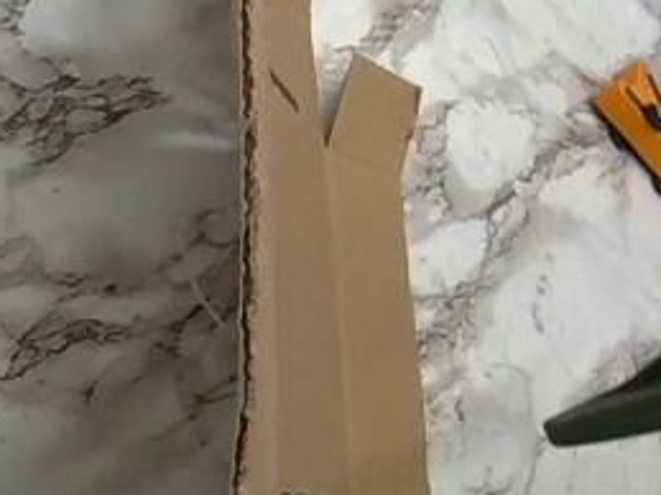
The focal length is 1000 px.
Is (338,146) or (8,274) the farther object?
(338,146)

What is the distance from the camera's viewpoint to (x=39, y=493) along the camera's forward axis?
11.42 inches

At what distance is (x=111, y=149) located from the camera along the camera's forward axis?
34.4 cm

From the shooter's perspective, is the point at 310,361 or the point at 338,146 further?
the point at 338,146

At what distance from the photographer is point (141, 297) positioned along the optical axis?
0.334 m

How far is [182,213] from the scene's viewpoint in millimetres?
355

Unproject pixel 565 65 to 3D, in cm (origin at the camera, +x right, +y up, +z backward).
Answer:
(12.2, 9.3, -53.8)

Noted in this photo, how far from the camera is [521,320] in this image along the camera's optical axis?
457 mm

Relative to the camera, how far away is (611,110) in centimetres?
53.9

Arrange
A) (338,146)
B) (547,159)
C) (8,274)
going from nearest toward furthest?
1. (8,274)
2. (338,146)
3. (547,159)

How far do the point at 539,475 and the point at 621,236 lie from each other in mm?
152

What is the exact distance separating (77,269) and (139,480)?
7.1 centimetres

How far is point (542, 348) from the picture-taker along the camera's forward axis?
0.461 m

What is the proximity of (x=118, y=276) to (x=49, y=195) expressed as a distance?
34 mm

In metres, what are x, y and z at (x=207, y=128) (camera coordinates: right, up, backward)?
(-0.045, 0.042, -0.373)

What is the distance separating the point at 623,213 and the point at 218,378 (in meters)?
0.280

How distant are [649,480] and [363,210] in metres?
0.214

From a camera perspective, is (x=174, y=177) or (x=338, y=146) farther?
(x=338, y=146)

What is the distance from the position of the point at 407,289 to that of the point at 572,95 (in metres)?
0.190

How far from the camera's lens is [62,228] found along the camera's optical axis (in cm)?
32.3

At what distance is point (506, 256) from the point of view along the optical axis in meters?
0.463

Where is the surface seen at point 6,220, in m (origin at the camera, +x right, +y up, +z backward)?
(-0.100, 0.008, -0.312)

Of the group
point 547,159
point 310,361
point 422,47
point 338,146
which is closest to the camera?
point 310,361
